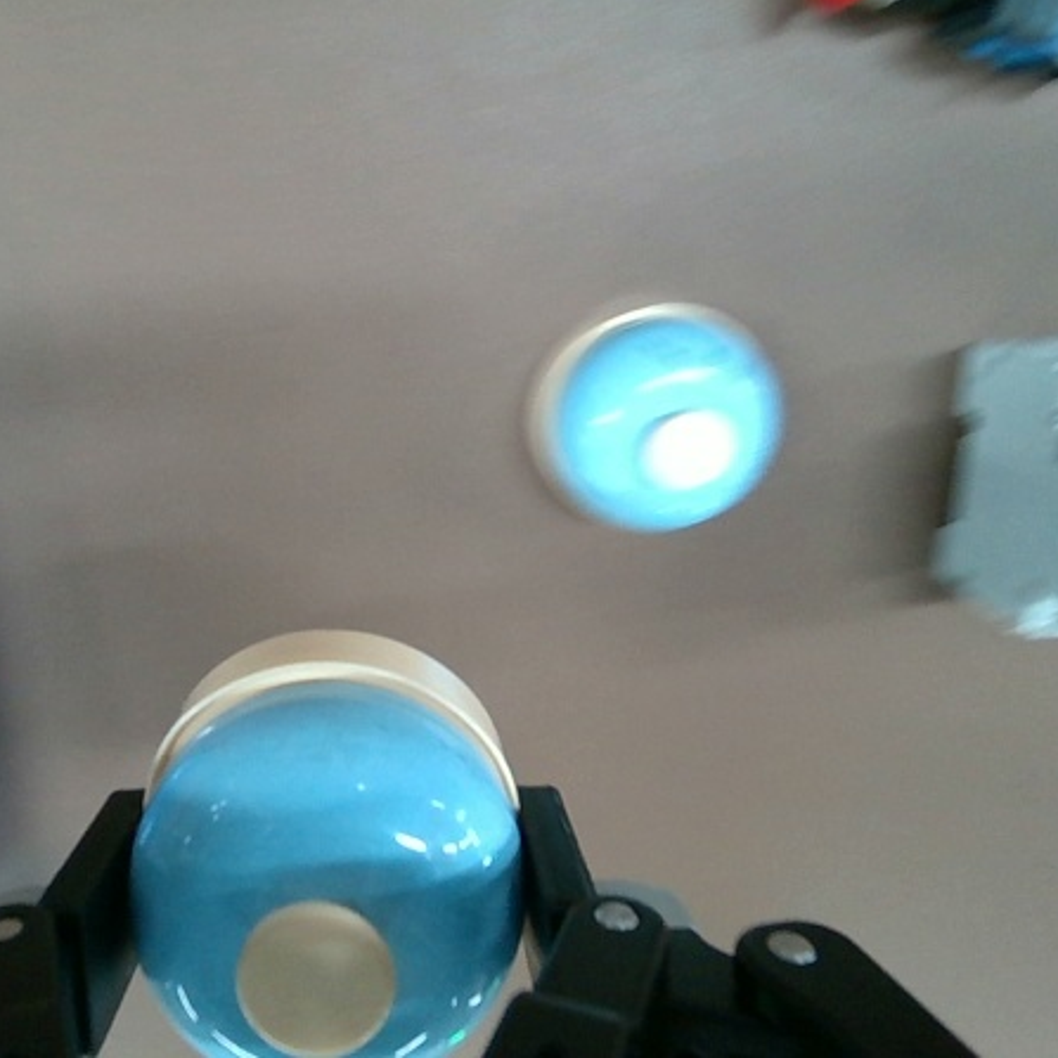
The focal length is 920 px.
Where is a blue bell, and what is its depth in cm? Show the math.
Position in the image: (318, 857)
Edge pixels: (133, 843), (519, 843)
Size in pixels = 519 - 133 = 386 px
True size ≈ 5.3 cm
Distance from the camera = focal length · true size / size in pixels = 920 · 5.3 / 386 = 12.6 cm
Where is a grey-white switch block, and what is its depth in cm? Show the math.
Position in the image: (1052, 484)
Edge pixels: (1037, 339), (1037, 637)
Size in pixels = 637 - 339 = 298 px
True size ≈ 8.1 cm
Distance from the camera = focal length · true size / size in pixels = 920 · 8.1 / 298 = 25.0 cm
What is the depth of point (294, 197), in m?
0.25
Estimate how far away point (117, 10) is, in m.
0.23
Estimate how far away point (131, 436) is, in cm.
26.8
